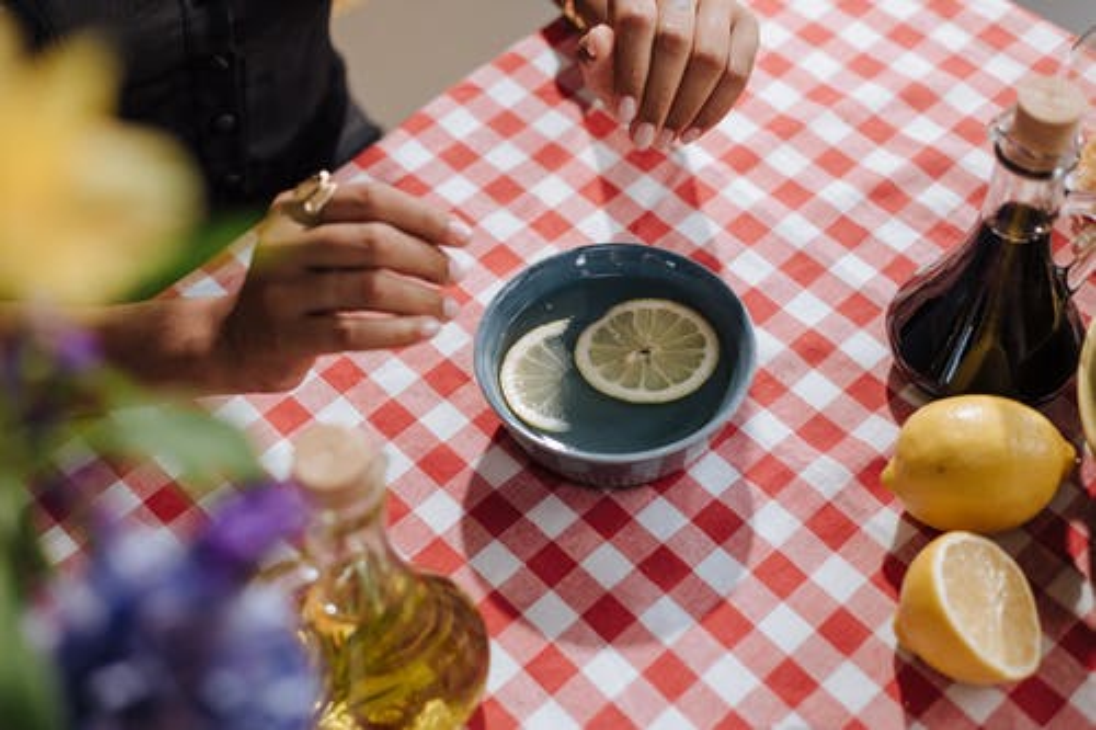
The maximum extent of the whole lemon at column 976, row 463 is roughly 85 millimeters.
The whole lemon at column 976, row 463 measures 61 millimeters across.
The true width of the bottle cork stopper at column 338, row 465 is 29 millimeters.
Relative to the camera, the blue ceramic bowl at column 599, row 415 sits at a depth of 888 millimeters.
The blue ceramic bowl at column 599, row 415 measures 125 millimeters across.
